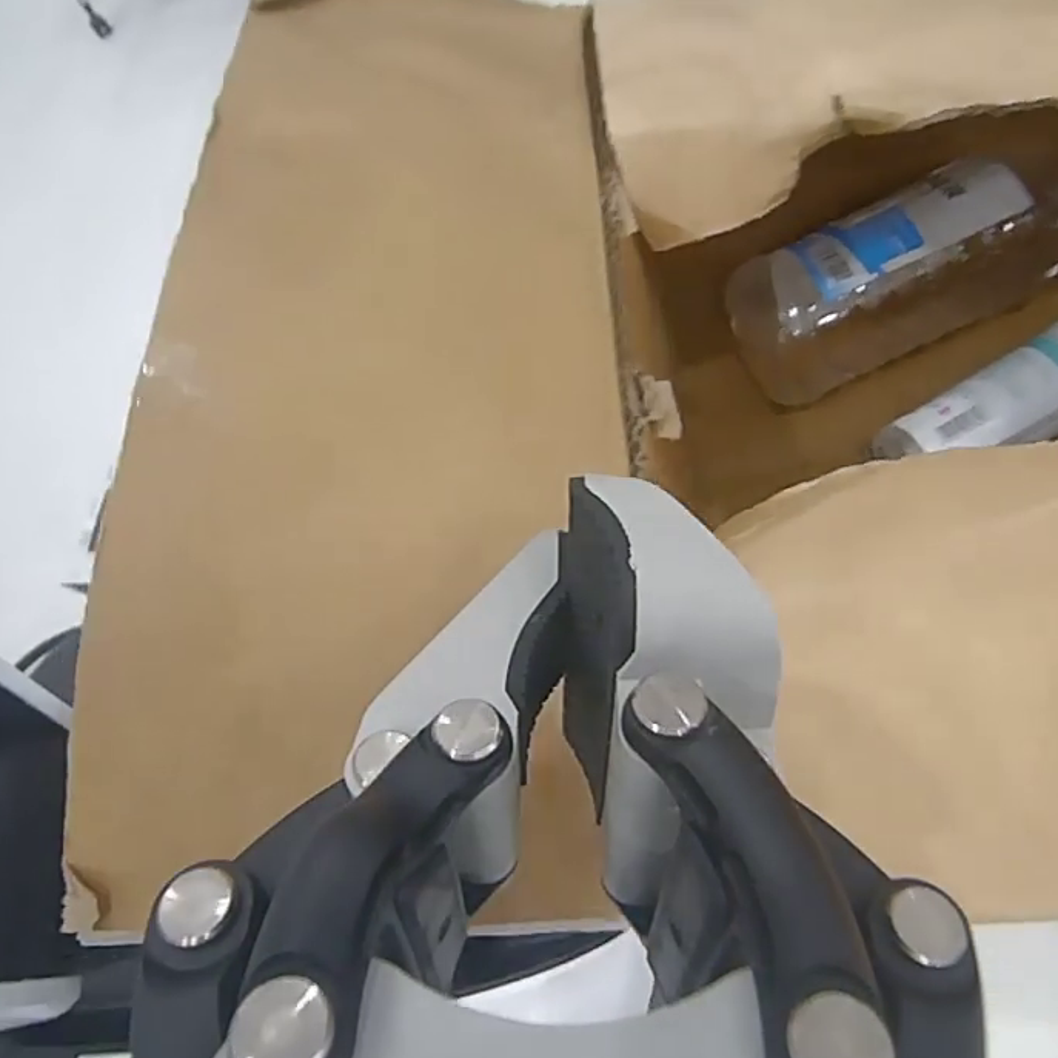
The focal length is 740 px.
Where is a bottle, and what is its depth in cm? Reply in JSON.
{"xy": [964, 244], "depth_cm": 28.5}
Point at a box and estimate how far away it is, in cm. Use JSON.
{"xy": [464, 227], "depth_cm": 20.6}
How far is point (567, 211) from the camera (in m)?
0.22
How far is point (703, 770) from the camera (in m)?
0.08
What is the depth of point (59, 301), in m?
1.54
